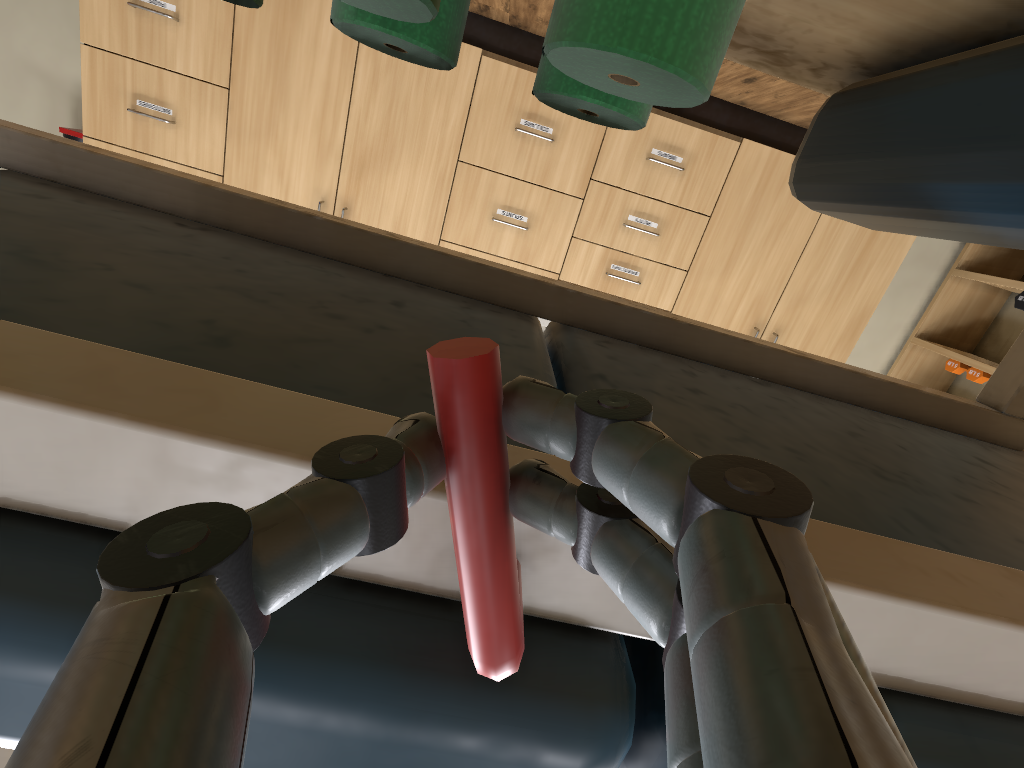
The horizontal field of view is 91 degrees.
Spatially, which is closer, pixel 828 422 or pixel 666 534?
pixel 666 534

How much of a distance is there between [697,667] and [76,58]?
3038 millimetres

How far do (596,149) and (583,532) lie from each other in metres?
1.790

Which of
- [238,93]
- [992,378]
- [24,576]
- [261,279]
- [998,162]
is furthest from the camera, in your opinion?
[238,93]

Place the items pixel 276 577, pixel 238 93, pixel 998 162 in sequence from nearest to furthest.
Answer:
1. pixel 276 577
2. pixel 998 162
3. pixel 238 93

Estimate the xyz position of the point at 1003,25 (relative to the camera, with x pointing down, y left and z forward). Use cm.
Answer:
(-25.5, -35.0, 35.6)

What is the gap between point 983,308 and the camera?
2.461 meters

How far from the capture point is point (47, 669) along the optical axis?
0.161 metres

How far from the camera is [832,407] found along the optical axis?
0.697 metres

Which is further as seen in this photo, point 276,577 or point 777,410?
point 777,410

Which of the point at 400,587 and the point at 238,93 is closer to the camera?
the point at 400,587

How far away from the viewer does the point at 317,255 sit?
65.2 cm

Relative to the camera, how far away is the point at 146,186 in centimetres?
61.7

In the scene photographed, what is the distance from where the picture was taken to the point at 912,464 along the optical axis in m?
0.553

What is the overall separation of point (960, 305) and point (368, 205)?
280.1 cm

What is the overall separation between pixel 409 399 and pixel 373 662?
7.94 inches

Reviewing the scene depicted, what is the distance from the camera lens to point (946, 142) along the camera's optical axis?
36.6 centimetres

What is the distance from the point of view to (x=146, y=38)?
1.543 meters

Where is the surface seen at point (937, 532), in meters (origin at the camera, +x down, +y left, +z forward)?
(0.118, -0.339, 0.399)

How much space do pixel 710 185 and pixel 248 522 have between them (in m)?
1.935

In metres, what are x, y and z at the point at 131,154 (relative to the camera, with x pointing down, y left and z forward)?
(-0.763, 1.265, 1.663)

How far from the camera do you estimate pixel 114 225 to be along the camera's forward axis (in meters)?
0.536

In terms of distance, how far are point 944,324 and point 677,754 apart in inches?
127.71
